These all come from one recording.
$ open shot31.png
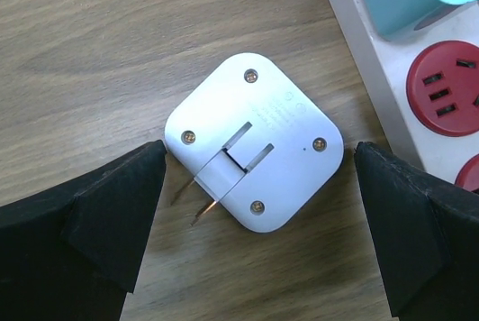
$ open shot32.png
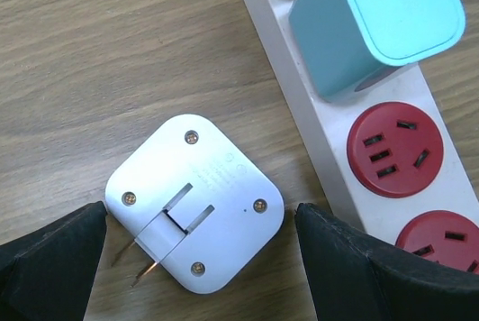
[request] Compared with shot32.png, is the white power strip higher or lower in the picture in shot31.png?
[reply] higher
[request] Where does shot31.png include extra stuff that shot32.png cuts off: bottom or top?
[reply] bottom
